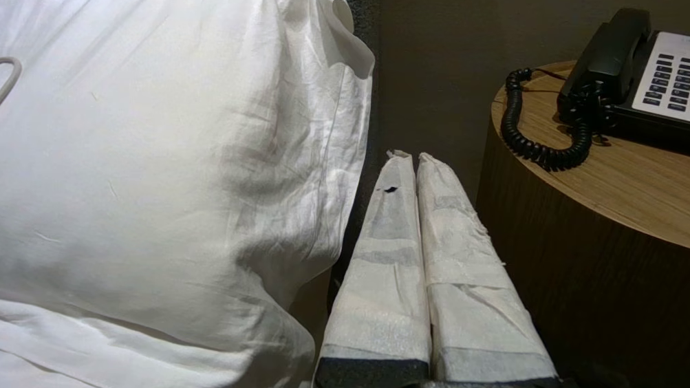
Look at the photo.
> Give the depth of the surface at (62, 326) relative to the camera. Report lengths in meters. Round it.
From where the picture was taken, the surface at (62, 326) is about 0.28 m away.
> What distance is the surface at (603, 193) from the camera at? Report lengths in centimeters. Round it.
The camera sees the surface at (603, 193) at a depth of 37 cm.
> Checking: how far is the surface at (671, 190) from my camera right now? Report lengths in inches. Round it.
In this image, the depth of the surface at (671, 190) is roughly 14 in.
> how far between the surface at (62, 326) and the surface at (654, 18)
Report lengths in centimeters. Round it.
The direct distance between the surface at (62, 326) and the surface at (654, 18) works out to 81 cm.
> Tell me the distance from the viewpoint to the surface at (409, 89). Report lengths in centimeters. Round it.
In camera coordinates, the surface at (409, 89) has a depth of 78 cm.
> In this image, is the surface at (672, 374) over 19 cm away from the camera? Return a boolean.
True
